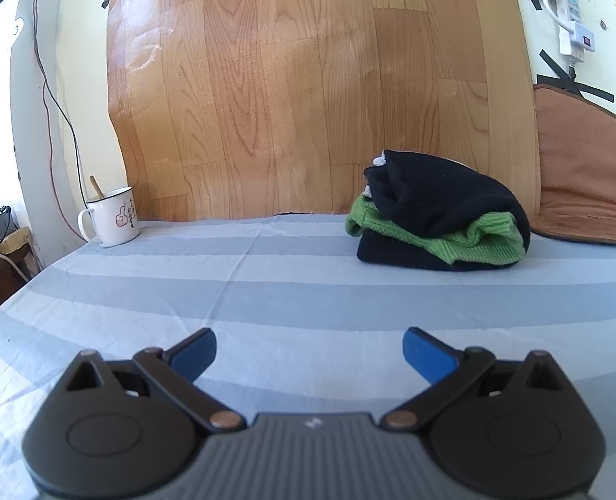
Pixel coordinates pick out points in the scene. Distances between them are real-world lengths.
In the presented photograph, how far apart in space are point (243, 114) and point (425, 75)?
293mm

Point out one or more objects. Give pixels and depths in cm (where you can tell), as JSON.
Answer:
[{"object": "power strip", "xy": [572, 50]}, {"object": "wood-grain sheet", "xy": [306, 99], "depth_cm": 41.3}, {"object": "striped blue-grey bedsheet", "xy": [291, 298], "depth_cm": 24.7}, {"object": "white enamel mug", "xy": [112, 222], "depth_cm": 41.1}]

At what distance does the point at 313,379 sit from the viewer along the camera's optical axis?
16.5cm

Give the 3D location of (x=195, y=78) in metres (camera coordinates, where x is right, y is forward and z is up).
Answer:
(-0.191, 0.412, 0.292)

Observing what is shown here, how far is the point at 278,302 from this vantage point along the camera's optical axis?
244 millimetres

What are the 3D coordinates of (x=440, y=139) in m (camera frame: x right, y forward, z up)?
(0.206, 0.406, 0.175)

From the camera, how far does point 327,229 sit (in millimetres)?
394

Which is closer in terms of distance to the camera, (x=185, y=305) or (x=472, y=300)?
(x=472, y=300)

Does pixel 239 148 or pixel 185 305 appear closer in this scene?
pixel 185 305

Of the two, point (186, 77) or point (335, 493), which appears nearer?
point (335, 493)

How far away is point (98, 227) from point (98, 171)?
30.1 cm

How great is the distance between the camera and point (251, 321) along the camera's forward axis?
8.72 inches

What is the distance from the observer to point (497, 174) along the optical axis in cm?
40.2

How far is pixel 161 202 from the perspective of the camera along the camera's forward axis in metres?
0.524

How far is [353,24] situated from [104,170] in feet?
2.064

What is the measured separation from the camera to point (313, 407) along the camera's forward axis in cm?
14.5

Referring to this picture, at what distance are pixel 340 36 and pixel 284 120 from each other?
0.164 metres

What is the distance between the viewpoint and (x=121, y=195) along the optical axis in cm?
41.6
